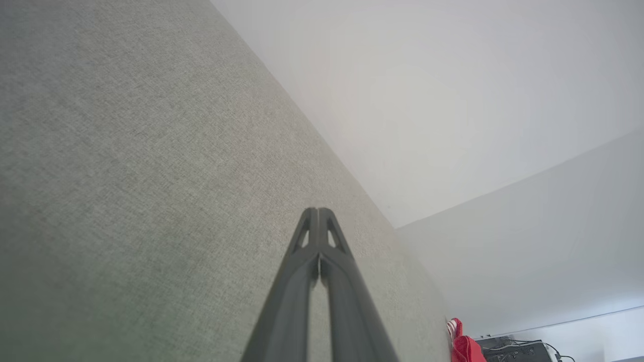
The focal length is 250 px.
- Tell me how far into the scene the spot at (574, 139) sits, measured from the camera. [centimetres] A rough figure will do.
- Estimated at 55 centimetres.
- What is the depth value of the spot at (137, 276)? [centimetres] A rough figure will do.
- 13 centimetres.
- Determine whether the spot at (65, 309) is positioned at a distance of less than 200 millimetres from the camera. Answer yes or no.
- yes
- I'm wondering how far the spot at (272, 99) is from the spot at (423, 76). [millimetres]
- Roughly 386 millimetres in a straight line.
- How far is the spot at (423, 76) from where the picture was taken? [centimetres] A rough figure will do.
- It's 55 centimetres away.
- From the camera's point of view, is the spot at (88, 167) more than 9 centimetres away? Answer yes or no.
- yes
